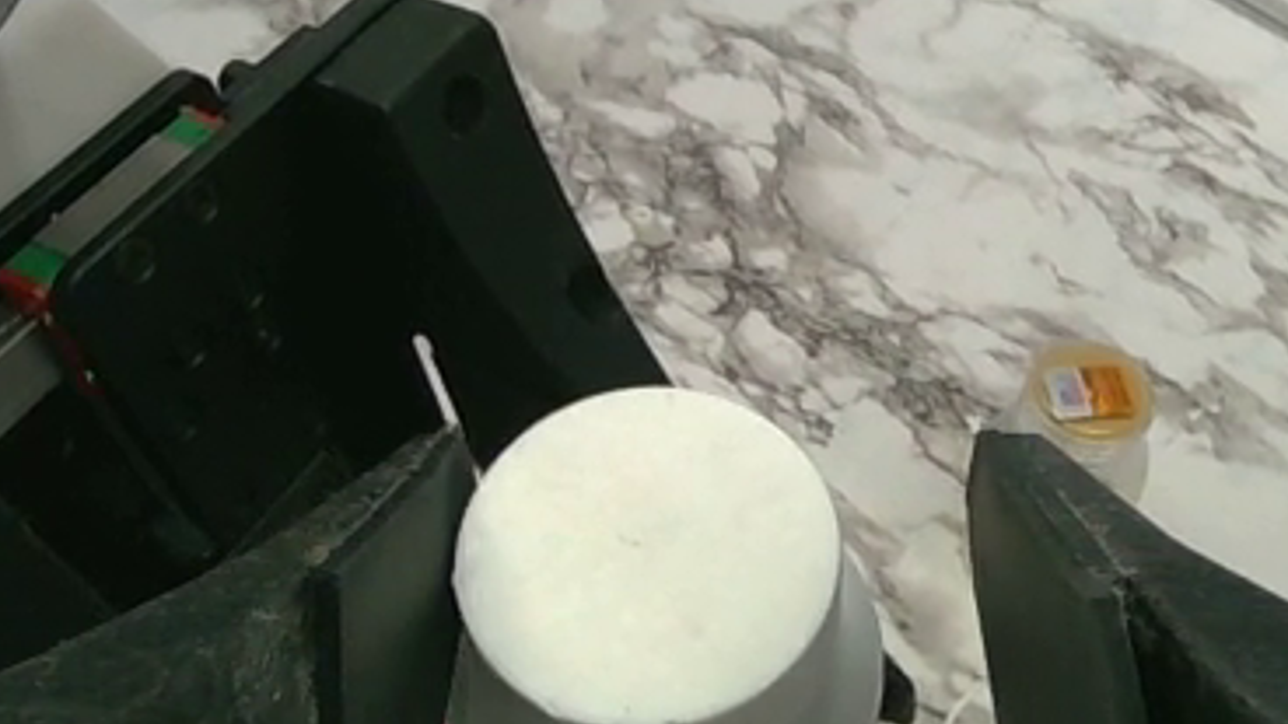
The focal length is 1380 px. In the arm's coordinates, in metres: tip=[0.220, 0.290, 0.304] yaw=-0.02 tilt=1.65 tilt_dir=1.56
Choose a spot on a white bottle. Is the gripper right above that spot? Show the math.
White bottle: pixel (663, 711)
Spot straight below the gripper: (720, 458)
Gap right in the picture ≈ -0.004 m
Gap up in the picture ≈ -0.031 m
Picture right, in the arm's axes = (cos(yaw), sin(yaw)) = (cos(-0.02), sin(-0.02)) = (1.000, -0.020)
Picture up, in the arm's axes = (-sin(yaw), cos(yaw)) = (0.020, 1.000)
Move = gap right × picture right + gap up × picture up = -0.004 × (1.000, -0.020) + (-0.031) × (0.020, 1.000) = (-0.005, -0.031) m
Target = tip + move = (0.220, 0.290) + (-0.005, -0.031) = (0.215, 0.259) m
Distance to move = √((-0.005)² + (-0.031)²) = 0.031 m
Lined up (within 0.02 m)? 0.031 ≥ 0.02, so no
